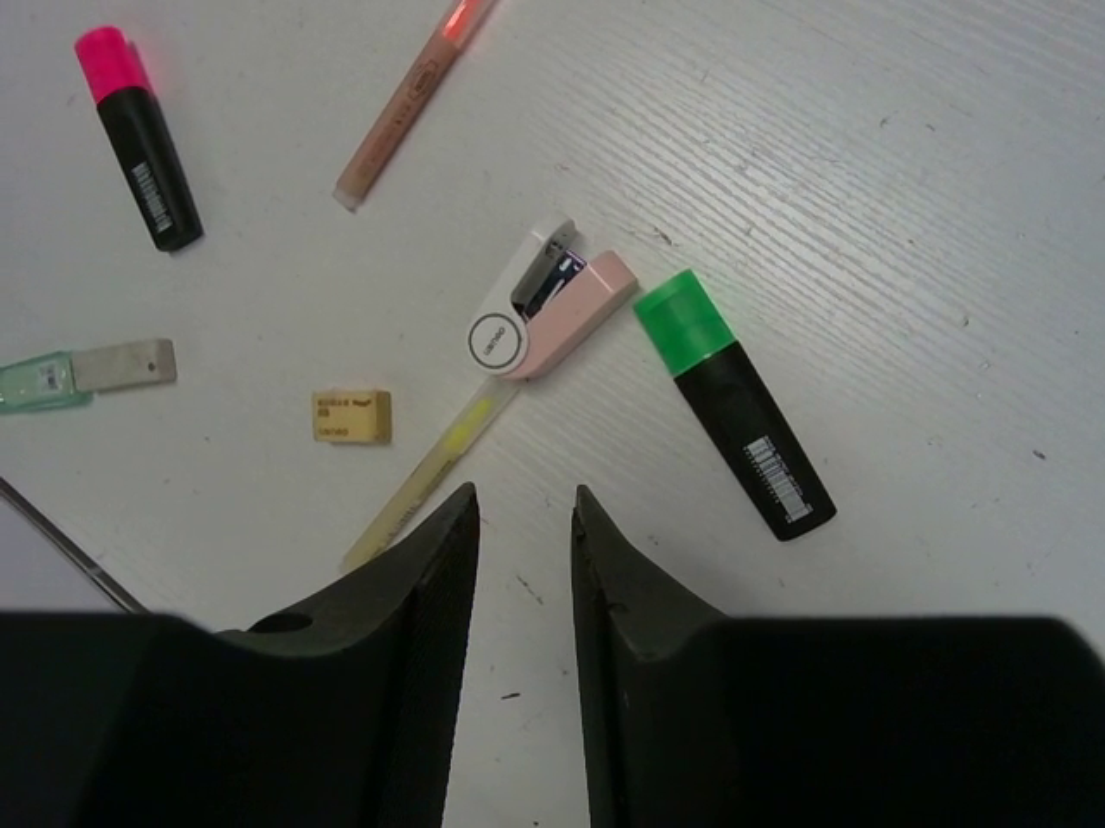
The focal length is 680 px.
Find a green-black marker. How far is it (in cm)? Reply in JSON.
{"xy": [734, 406], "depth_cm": 24.5}
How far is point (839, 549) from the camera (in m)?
0.252
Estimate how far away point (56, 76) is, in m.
0.342
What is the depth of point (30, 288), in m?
0.359
